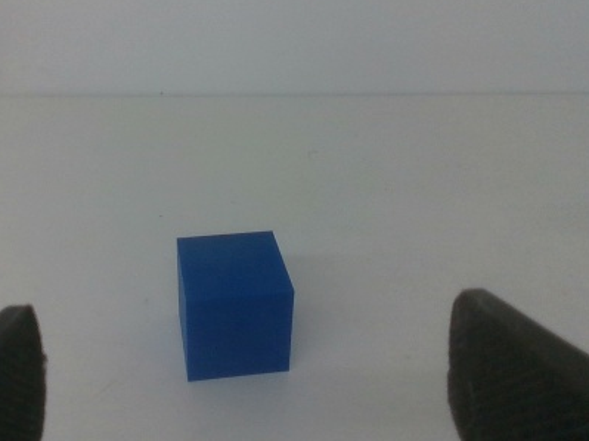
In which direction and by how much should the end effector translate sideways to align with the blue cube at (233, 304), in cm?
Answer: left 0.2
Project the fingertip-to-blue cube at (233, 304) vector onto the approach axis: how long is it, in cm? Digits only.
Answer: 16.6
